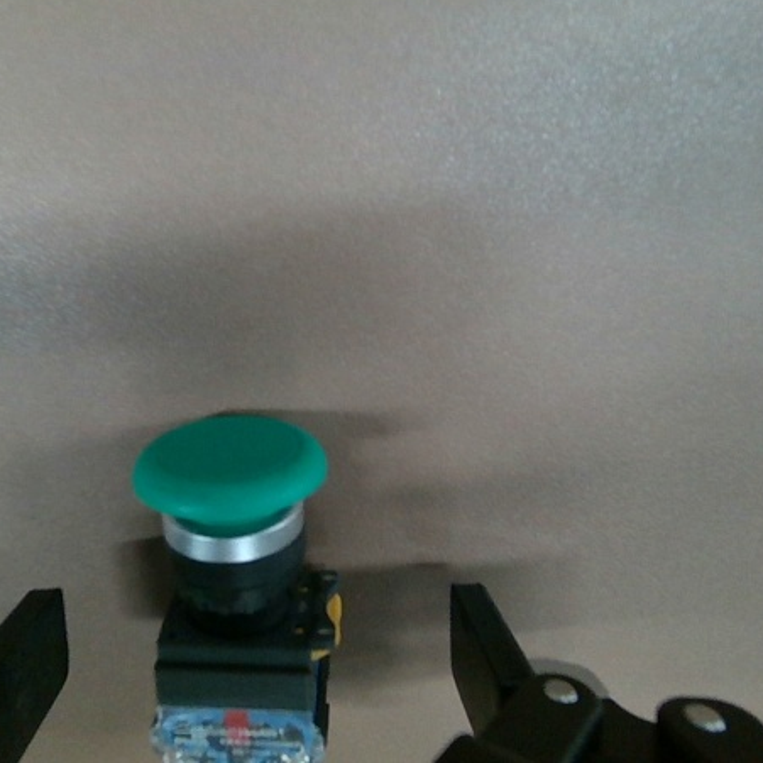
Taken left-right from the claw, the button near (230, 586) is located 0.3 cm to the left.
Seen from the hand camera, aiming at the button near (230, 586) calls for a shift up.
